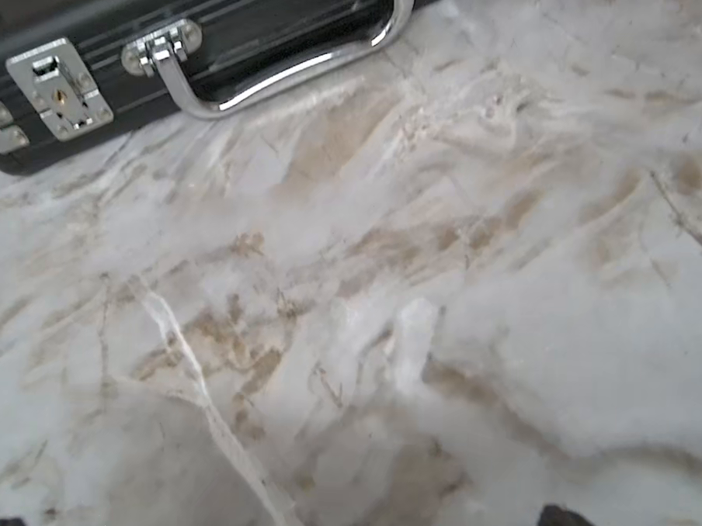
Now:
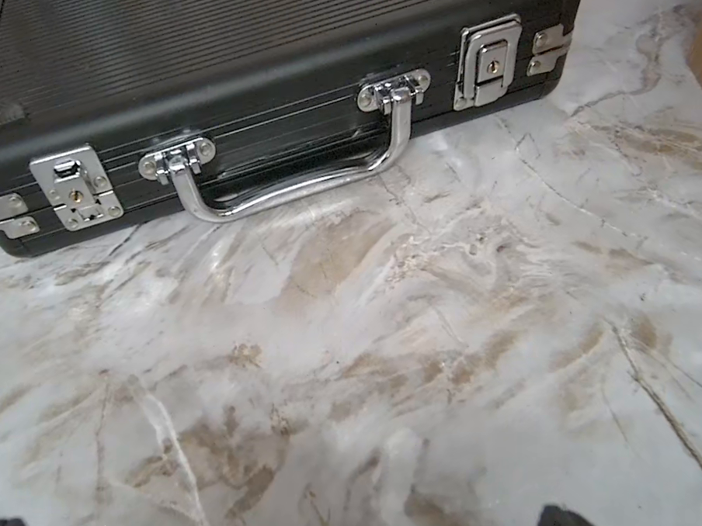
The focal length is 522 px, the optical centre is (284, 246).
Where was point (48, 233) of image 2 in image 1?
[40, 146]
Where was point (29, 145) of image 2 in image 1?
[4, 45]
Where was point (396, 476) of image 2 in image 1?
[411, 346]
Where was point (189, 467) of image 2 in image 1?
[193, 357]
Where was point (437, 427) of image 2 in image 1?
[454, 293]
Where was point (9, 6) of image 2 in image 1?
out of view
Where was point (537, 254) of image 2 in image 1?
[562, 108]
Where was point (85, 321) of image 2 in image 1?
[83, 230]
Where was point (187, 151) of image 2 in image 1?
[171, 37]
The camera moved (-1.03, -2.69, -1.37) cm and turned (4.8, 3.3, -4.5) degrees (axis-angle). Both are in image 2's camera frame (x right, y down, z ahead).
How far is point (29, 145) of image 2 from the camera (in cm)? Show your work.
Match in image 1: (4, 45)
Lens distortion: small, but non-square pixels can throw off triangulation
Depth by eye ~ 22.0 cm
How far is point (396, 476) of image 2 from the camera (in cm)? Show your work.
Match in image 1: (411, 346)
Lens distortion: small, but non-square pixels can throw off triangulation
Depth by eye ~ 17.5 cm
